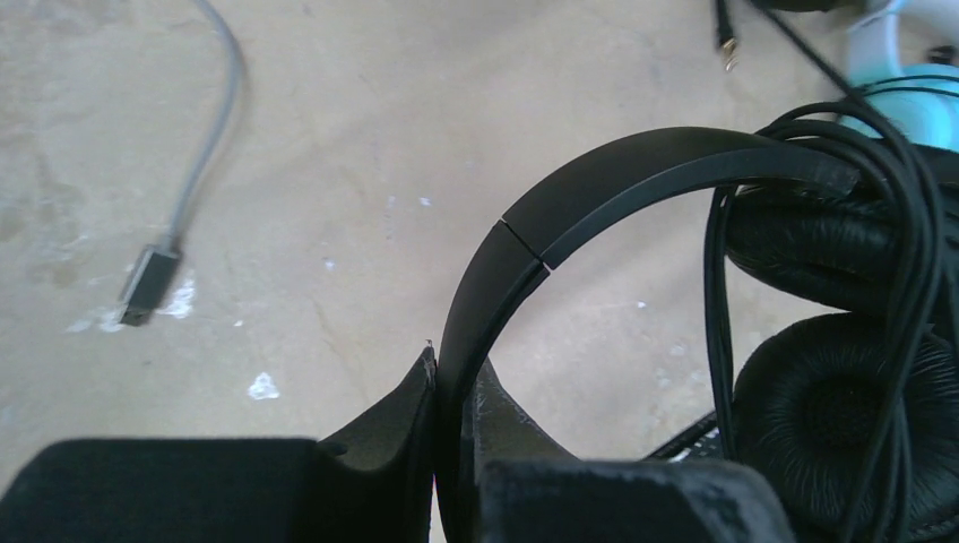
Question: Starting above the black headphones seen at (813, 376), does the gripper need to move left in the image to reach the plug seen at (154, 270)?
Answer: yes

Question: After a quarter turn clockwise of the image, which of the black headphones or the plug lies closer to the right edge?
Answer: the plug

Question: Which side of the plug needs a block so the black headphones can't slide sideways into it, left or right, from the camera's view?
Answer: right

Question: If a background remover erased everything farther away than the nearer of the plug and the black headphones, would the plug survive?
Answer: no

Question: If y counts upward from the bottom of the image, does min(y of the plug, y of the black headphones) equal the y of the plug?
Answer: no

